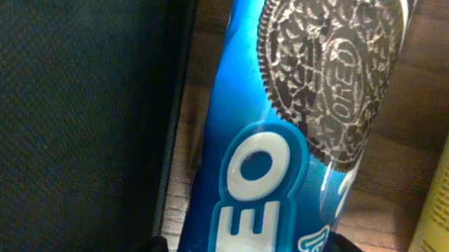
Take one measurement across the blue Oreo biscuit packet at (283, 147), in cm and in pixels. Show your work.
True size ≈ 4.0 cm
Opposite edges: (205, 129), (358, 164)
Size in the image = √((358 - 205)² + (164 - 129)²) = 157 px
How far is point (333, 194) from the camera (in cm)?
7.6
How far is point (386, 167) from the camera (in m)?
0.10
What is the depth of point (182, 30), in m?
0.10
